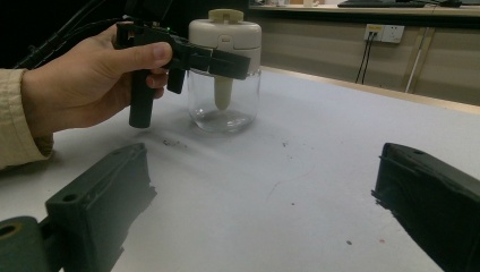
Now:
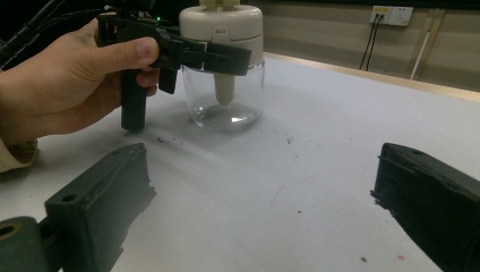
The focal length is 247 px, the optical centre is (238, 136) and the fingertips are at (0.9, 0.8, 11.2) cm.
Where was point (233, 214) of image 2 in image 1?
[232, 207]
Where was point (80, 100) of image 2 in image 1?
[100, 96]
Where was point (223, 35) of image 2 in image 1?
[228, 43]
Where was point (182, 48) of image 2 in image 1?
[192, 52]
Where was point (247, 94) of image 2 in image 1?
[242, 102]
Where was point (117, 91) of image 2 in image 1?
[127, 91]
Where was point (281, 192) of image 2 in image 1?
[277, 187]
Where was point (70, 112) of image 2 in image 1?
[90, 107]
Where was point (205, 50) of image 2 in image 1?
[211, 55]
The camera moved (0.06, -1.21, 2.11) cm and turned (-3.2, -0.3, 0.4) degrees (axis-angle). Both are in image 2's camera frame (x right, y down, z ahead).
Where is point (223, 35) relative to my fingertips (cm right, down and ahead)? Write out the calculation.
Same point in image 1: (228, 43)
Lens distortion: small
Corrected for the turn = (228, 43) rotated by (3.2, 0.3, -0.4) degrees = (228, 27)
Disparity in y = 27 − 35 = -8 px, too small to triangulate
Depth ≈ 20.8 cm
Right of the camera = (x − centre x) × depth / focal length = (223 − 238) × 20.8 / 247 = -1.3 cm
Down from the camera = (y − centre y) × depth / focal length = (35 − 136) × 20.8 / 247 = -8.5 cm
Offset = (right, down, depth) − fingertips = (-1.3, -8.5, 20.8) − (0.9, 0.8, 11.2) = (-2.2, -9.3, 9.6) cm
Between the fingers? no
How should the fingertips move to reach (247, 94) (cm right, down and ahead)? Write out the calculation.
Same point in image 1: (242, 102)
Lens distortion: small
Corrected for the turn = (242, 102) rotated by (3.2, 0.3, -0.4) degrees = (243, 88)
Disparity in y = 88 − 94 = -6 px, too small to triangulate
Depth ≈ 24.6 cm
Right of the camera = (x − centre x) × depth / focal length = (247 − 238) × 24.6 / 247 = 0.9 cm
Down from the camera = (y − centre y) × depth / focal length = (94 − 136) × 24.6 / 247 = -4.2 cm
Offset = (right, down, depth) − fingertips = (0.9, -4.2, 24.6) − (0.9, 0.8, 11.2) = (0.0, -5.0, 13.4) cm
Between the fingers? no
